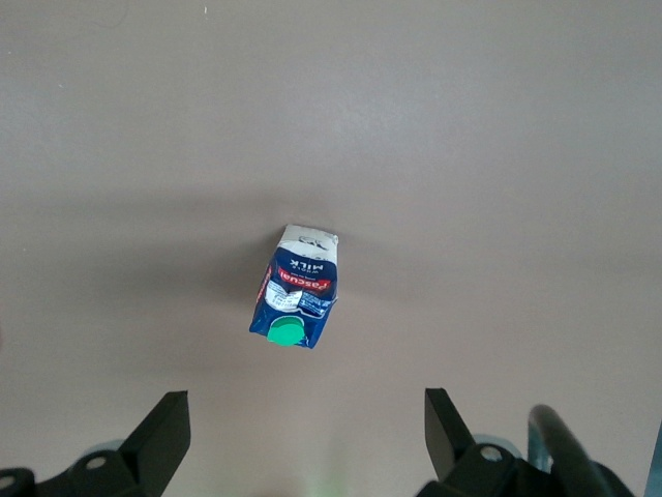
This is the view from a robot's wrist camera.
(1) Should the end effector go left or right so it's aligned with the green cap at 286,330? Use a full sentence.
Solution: Relative to the end effector, the green cap at 286,330 falls on the left.
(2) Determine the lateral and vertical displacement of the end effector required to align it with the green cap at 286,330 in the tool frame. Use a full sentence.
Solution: The in-plane displacement from the gripper axis to the green cap at 286,330 amounts to 0.032 m to the left and 0.041 m down.
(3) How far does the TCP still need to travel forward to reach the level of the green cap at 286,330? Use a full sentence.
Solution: The green cap at 286,330 lies ahead of the gripper tips, along the gripper axis, by 0.212 m.
